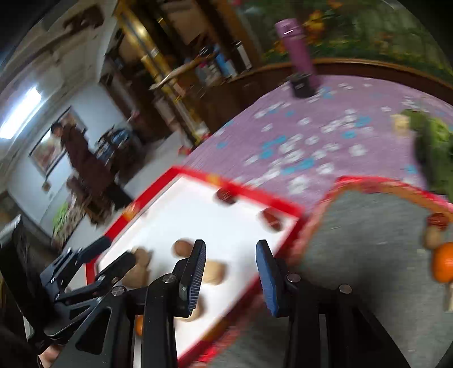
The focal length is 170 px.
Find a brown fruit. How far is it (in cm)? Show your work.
Pixel: (181, 247)
Edge pixels: (179, 256), (185, 239)
Size in the image = √((185 − 179)² + (256 − 239)²) = 18 px
Actual size ≈ 1.9 cm
Distance from the camera = focal length × actual size / size in the image = 170 × 1.9 / 18 = 17.9 cm
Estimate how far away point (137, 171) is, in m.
2.97
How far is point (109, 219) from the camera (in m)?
2.23
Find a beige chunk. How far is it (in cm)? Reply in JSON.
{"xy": [214, 272], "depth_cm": 14.8}
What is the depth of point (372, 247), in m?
0.11
